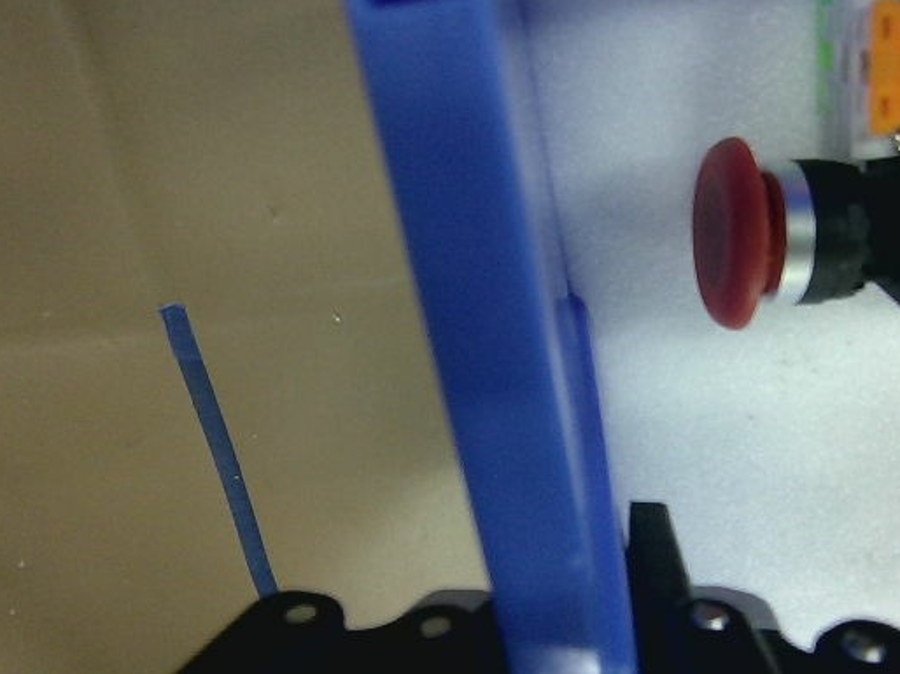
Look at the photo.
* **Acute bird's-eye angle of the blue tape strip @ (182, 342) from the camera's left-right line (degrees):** 79°
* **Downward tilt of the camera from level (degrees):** 63°
